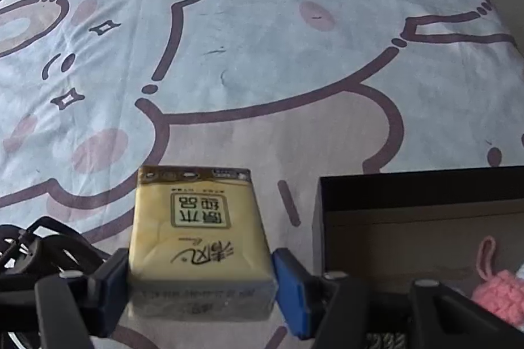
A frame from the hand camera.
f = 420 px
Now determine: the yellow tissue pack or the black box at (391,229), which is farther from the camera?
the black box
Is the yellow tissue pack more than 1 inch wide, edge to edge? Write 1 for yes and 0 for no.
1
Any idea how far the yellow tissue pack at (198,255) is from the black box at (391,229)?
7 inches
